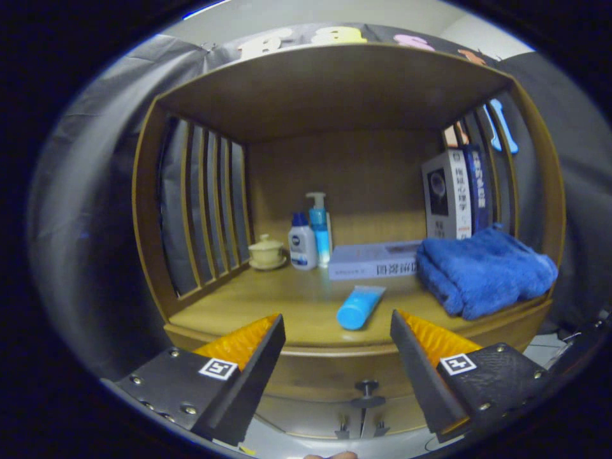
Estimate the distance between the camera and the towel at (487, 271). Roughly is fine. Tell me briefly. 15 centimeters.
What's the depth of the spot at (408, 222) in this frame? Roughly is fine. Answer in a sentence. I'd say 46 centimeters.
does the spot at (167, 225) sit further than 20 centimeters away from the lens
(yes/no) yes
So how far away from us is the spot at (218, 111) in this picture? Roughly is fine. Tell me briefly. 29 centimeters or so.
24 centimeters — is the spot at (180, 154) closer than that to the camera? (yes/no) no
Are the camera and the spot at (416, 184) separated by more than 67 centimeters? (yes/no) no
